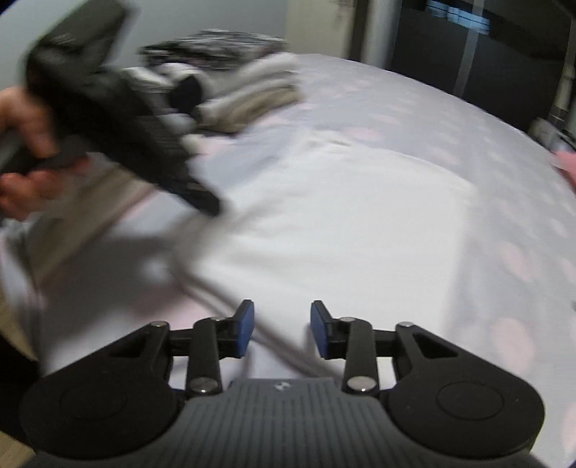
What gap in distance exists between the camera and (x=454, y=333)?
7.71 inches

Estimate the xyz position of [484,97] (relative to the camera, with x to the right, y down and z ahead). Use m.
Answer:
(1.606, -1.149, 1.452)

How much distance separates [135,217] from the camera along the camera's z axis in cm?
27.6

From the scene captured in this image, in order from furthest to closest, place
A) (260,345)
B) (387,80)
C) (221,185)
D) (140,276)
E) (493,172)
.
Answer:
(387,80) > (493,172) > (221,185) > (140,276) > (260,345)

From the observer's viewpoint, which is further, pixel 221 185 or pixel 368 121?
pixel 368 121

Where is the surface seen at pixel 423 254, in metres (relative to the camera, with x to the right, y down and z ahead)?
(0.142, 0.013, 0.247)

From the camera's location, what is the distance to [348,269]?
9.06 inches

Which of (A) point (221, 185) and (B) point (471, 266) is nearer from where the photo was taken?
(B) point (471, 266)

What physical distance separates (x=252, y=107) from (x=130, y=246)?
0.301 meters

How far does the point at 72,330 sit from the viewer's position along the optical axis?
7.02 inches

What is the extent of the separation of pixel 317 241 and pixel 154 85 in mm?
401

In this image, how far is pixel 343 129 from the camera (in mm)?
463

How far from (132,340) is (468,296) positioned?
28.4 cm

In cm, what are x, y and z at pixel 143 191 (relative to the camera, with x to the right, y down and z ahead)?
(-17.2, -6.1, 29.4)

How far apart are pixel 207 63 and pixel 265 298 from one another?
338mm

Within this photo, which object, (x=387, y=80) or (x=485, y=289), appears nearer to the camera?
(x=485, y=289)

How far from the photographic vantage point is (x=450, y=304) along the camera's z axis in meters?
0.215

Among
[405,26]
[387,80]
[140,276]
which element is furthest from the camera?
[405,26]

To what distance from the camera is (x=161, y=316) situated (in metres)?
0.199

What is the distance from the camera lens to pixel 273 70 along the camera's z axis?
1.453 feet

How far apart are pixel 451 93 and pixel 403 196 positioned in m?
2.151

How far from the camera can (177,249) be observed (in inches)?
9.49

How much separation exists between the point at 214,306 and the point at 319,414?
17.2 centimetres
